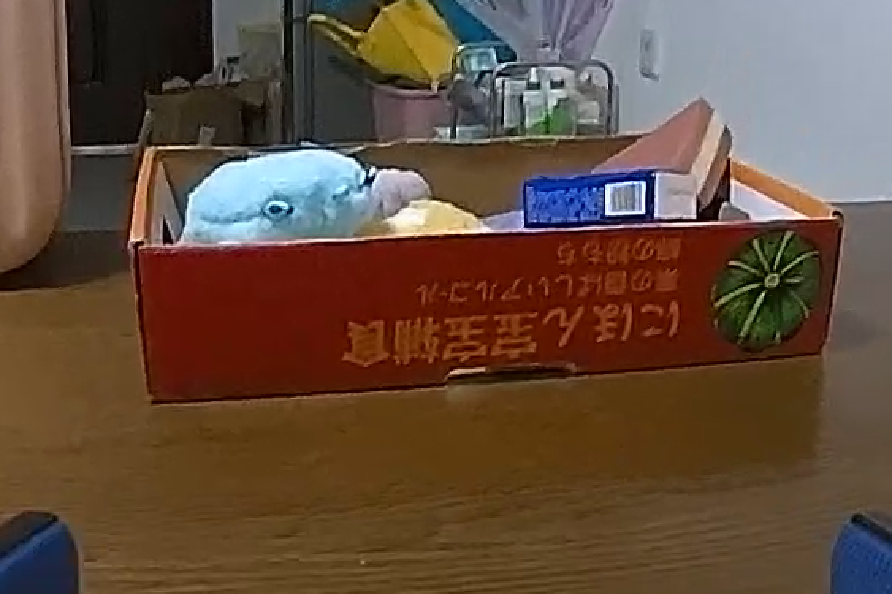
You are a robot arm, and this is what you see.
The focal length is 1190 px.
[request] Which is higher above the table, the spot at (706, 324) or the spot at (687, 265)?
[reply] the spot at (687, 265)
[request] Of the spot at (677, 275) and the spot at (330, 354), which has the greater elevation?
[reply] the spot at (677, 275)
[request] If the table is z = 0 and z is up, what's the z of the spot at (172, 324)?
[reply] ~3.7 centimeters
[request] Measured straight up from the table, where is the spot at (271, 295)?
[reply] ~4.9 centimeters
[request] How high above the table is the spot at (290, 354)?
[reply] ~2.1 centimeters
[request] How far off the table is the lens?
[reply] ~19.9 centimeters
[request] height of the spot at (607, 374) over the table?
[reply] ~0.0 centimeters
